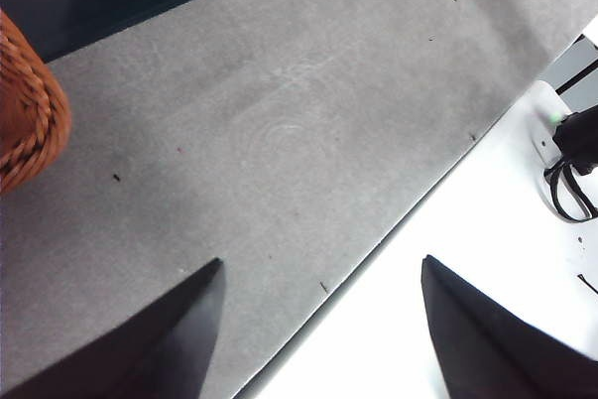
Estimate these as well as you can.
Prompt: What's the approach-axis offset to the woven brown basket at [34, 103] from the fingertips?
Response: ~11.2cm

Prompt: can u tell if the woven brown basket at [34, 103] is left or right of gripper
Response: left

